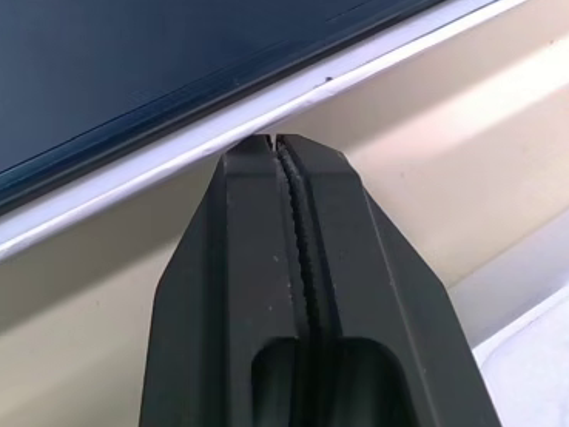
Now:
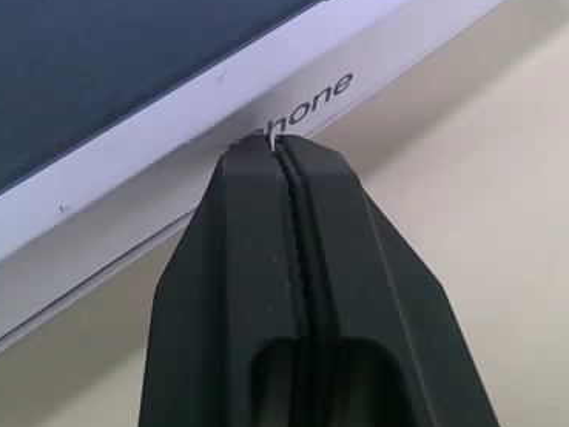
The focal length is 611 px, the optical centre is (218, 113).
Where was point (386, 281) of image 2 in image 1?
on the gripper
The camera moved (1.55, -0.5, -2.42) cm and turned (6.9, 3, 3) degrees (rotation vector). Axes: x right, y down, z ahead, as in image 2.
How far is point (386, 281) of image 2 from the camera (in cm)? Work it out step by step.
In image 1: it moves with the camera, so can't triangulate
Depth by eye ≈ 6.4 cm
